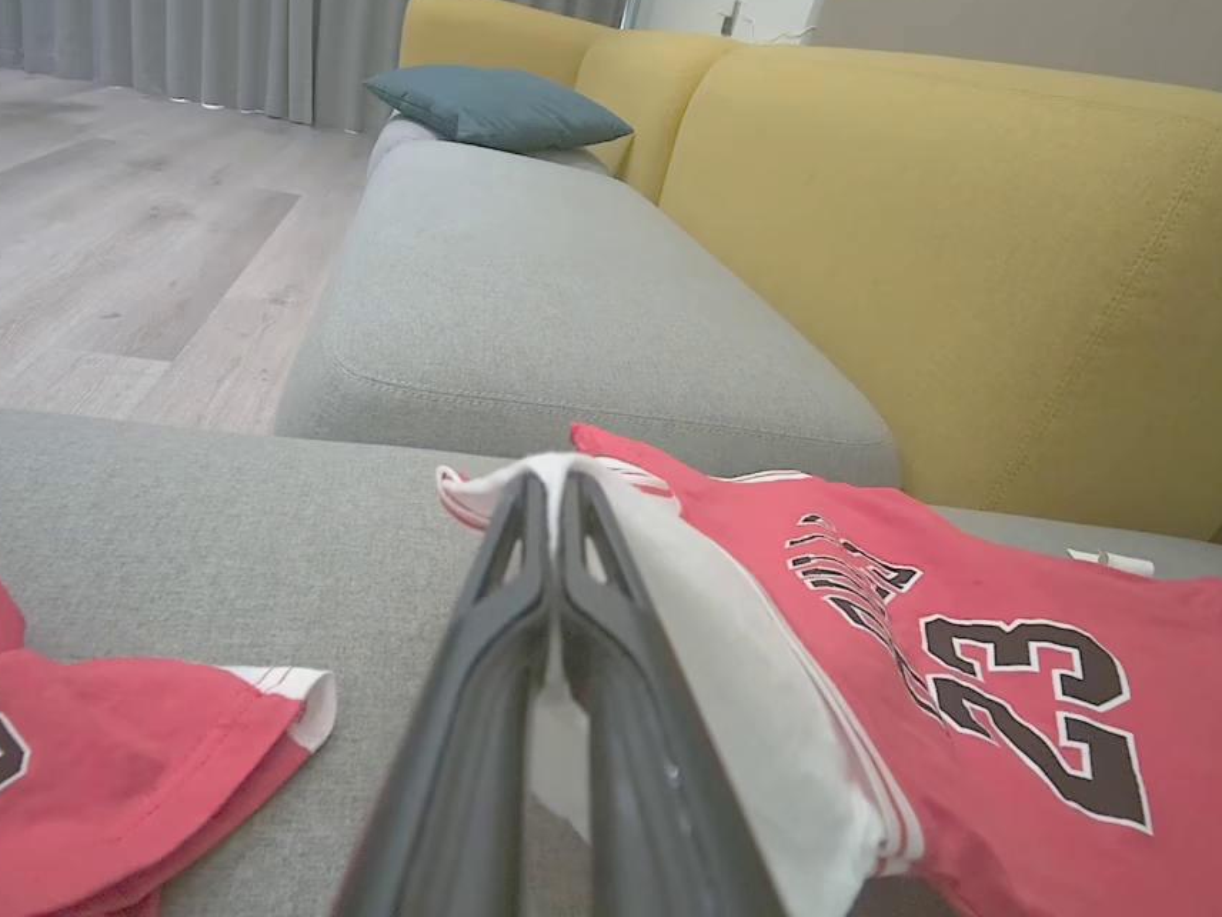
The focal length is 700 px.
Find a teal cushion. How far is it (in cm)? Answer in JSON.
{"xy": [496, 107], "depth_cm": 150.9}
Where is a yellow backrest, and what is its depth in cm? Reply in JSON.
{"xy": [1072, 254], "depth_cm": 55.9}
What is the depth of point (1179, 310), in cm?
52.5
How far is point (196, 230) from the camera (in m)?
1.699
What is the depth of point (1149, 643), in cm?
33.1
